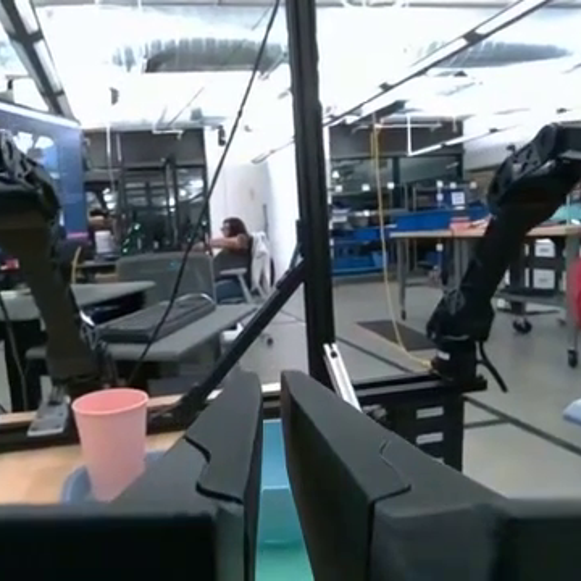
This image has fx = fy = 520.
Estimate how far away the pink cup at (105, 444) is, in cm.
55.3
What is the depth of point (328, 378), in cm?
80.6
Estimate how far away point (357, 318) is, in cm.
509.9
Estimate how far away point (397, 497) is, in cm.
5.8
